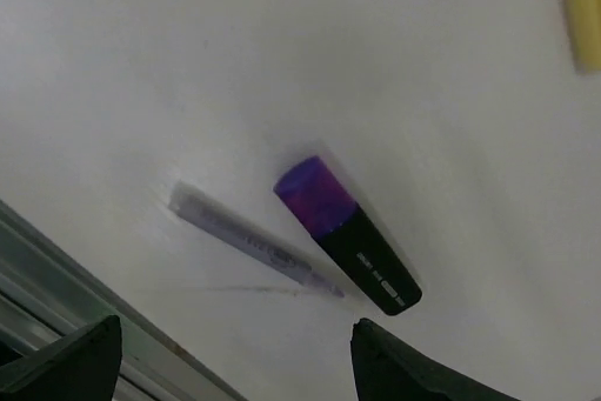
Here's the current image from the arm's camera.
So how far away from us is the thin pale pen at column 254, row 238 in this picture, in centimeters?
~23.5cm
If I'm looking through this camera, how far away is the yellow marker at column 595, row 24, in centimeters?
~17.7cm
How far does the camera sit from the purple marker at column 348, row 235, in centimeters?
~22.2cm
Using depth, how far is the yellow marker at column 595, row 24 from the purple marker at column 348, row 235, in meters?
~0.126m
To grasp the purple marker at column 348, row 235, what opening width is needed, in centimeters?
~2.6cm
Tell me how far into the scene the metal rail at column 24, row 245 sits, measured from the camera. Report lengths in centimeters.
~23.8cm
